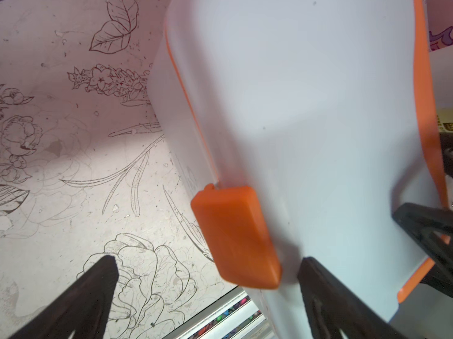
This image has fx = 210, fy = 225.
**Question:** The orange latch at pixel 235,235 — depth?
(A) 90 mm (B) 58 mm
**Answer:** (A)

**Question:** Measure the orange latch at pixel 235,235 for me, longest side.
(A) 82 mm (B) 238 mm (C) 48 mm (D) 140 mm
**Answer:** (C)

